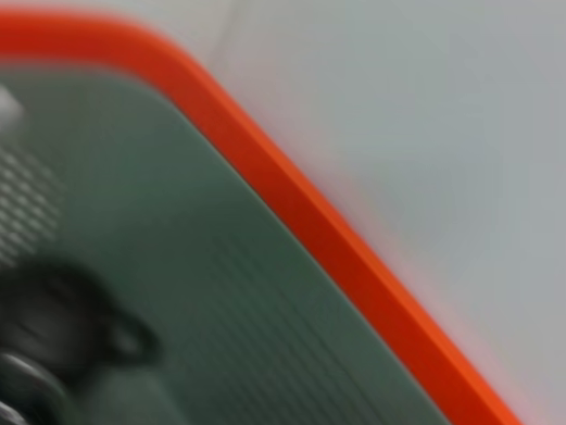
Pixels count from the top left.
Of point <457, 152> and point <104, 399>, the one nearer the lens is point <457, 152>.
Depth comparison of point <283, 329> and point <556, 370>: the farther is point <283, 329>.
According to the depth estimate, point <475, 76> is 10.3 in from the camera.
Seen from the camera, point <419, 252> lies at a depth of 11.7 in.
